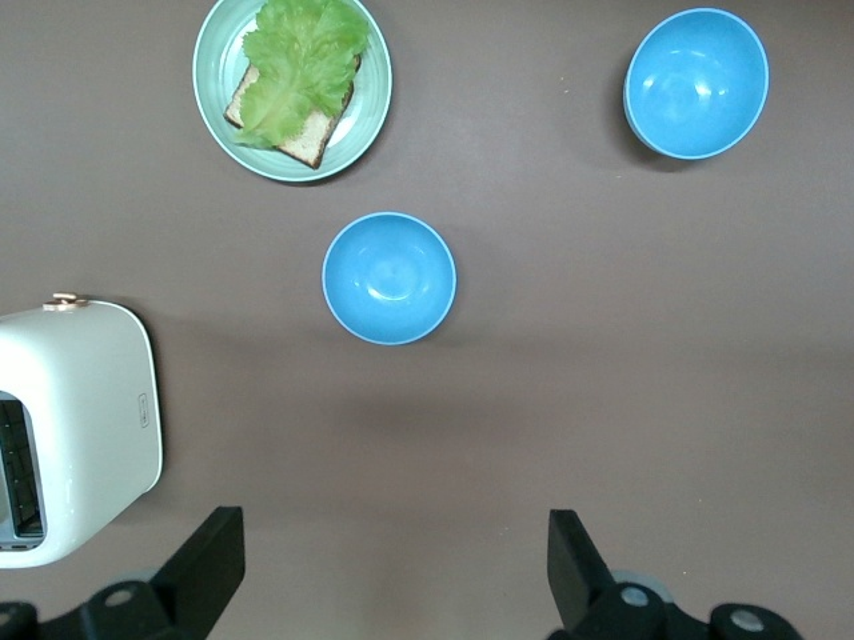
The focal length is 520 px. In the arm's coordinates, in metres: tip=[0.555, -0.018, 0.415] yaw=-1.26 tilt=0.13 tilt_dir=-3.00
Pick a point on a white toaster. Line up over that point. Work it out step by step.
White toaster: at (82, 443)
Where the gripper would land: (429, 306)
Error right in the picture ≈ -0.314 m
Error up in the picture ≈ -0.101 m
Picture right, in the arm's axes = (cos(yaw), sin(yaw)) = (cos(-1.26), sin(-1.26)) = (0.306, -0.952)
Picture up, in the arm's axes = (-sin(yaw), cos(yaw)) = (0.952, 0.306)
Move = error right × picture right + error up × picture up = -0.314 × (0.306, -0.952) + (-0.101) × (0.952, 0.306) = (-0.192, 0.268) m
Target = tip + move = (0.555, -0.018) + (-0.192, 0.268) = (0.363, 0.250) m
Distance to move = √((-0.192)² + 0.268²) = 0.330 m
Lined up before the move (within 0.02 m)? 0.330 ≥ 0.02, so no
